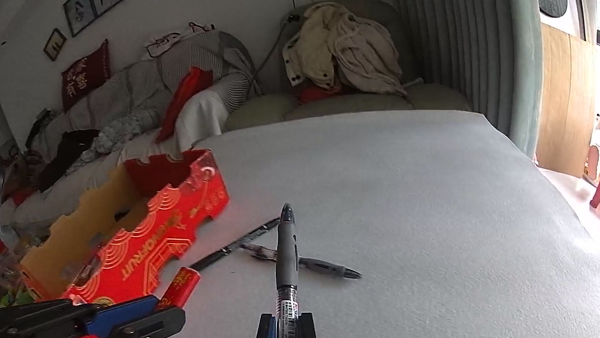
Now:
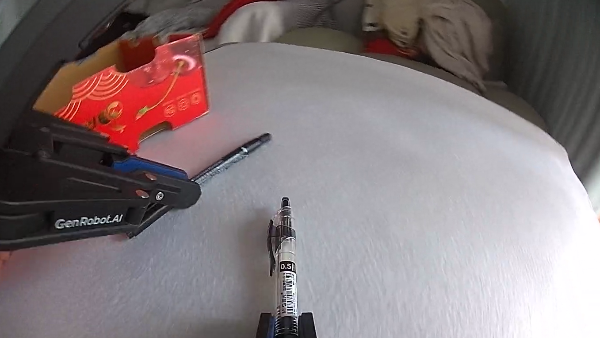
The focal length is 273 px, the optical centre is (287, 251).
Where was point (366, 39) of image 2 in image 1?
[296, 92]
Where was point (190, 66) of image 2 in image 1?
[212, 172]
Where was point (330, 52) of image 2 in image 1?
[283, 124]
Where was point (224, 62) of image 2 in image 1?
hidden
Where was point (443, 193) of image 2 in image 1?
[401, 195]
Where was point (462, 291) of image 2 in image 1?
[432, 239]
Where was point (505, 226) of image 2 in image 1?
[446, 194]
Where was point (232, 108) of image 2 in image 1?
[246, 194]
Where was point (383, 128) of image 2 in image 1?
[349, 171]
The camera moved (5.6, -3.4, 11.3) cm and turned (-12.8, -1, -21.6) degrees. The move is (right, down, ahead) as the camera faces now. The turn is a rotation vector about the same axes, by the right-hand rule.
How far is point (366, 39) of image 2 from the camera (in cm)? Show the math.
Same point in image 1: (296, 92)
Lens distortion: too large to triangulate
Depth ≈ 85.5 cm
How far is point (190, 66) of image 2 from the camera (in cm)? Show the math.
Same point in image 1: (212, 172)
Lens distortion: too large to triangulate
Depth ≈ 20.0 cm
